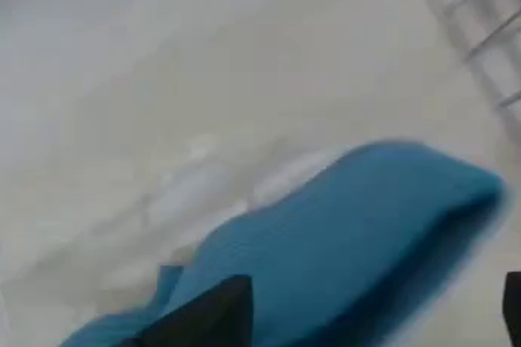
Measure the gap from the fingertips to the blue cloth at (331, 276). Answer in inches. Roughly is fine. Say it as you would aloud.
four inches

